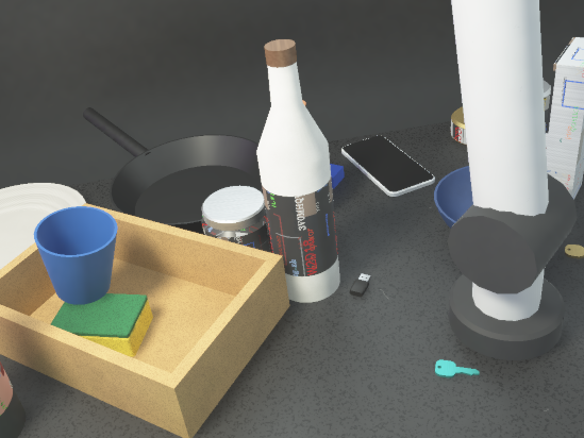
depth from camera for the bottle @ (297, 183)
Use mm. Just the number.
682
what's the real distance the key @ (582, 252) to the box @ (573, 110)
Use mm. Just the number.
168
The key @ (582, 252) is how far from the camera in mm? Just the number.
795
Could you work out the distance between the bottle @ (297, 183) and the point at (32, 2) in mm? Just the number.
655
The point at (435, 351) closer than 1400 millimeters to the lens?
Yes.
Camera-to-point at (83, 150) range in mm? Just the number.
1224
I want the depth gap: how far behind the point at (420, 305) is the point at (32, 2) in mm? Just the number.
304
If I'm looking through this camera, how far away is the box @ (573, 110) in mm? Just the number.
795
